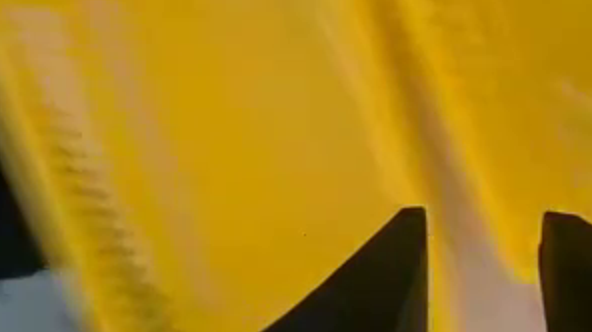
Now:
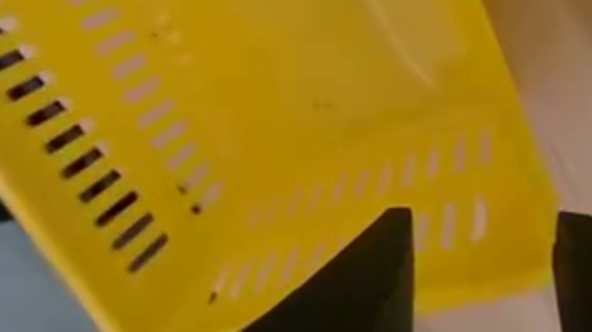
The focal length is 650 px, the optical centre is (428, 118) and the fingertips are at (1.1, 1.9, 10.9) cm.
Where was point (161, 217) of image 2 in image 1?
[170, 303]
